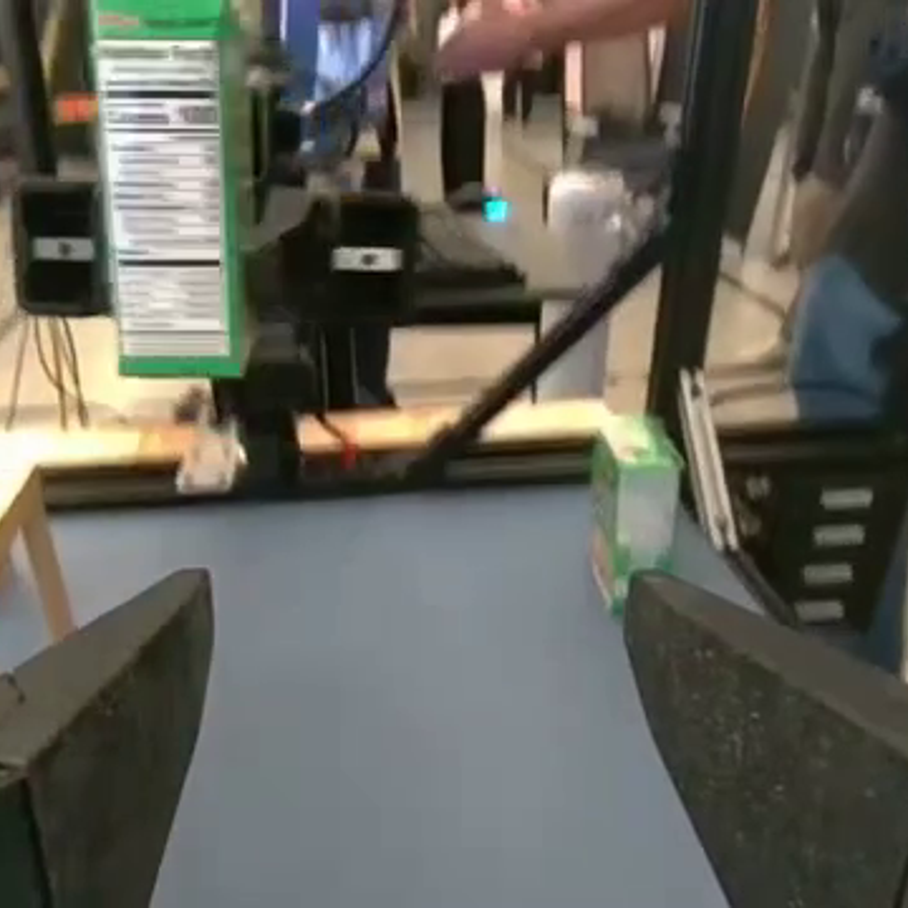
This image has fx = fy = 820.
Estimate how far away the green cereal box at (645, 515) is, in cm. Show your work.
Actual size ≈ 5.8 cm
Endpoints: (593, 515), (674, 515)
Size in the image = 674 − 593 = 81 px
Distance = focal length × actual size ÷ size in the image = 820 × 5.8 ÷ 81 = 58.7 cm
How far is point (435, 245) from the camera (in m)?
1.16
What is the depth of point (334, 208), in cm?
36.9
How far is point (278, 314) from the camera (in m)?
0.37
